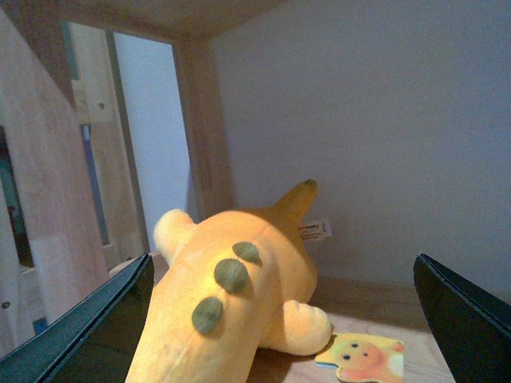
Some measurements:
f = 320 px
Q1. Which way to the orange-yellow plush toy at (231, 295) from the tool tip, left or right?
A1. left

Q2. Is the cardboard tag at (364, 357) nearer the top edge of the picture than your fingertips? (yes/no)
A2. no

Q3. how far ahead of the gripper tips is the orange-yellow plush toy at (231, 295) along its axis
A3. 0.085m

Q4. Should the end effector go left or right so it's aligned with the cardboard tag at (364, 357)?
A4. right

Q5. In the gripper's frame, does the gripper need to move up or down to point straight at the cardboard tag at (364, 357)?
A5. down

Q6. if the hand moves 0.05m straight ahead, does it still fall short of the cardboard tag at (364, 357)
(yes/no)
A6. yes

